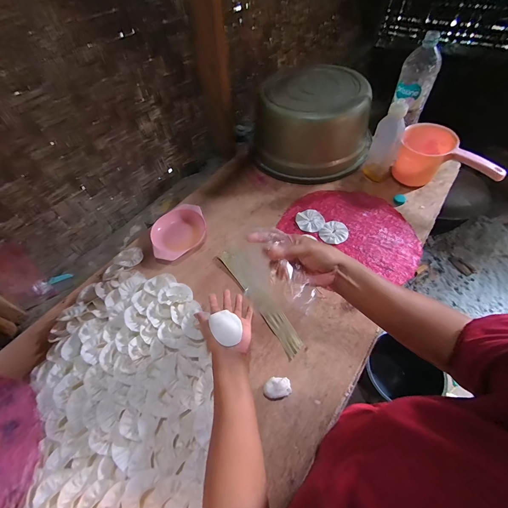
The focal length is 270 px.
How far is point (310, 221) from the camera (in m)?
0.728
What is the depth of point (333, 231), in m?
0.705
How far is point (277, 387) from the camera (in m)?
0.484
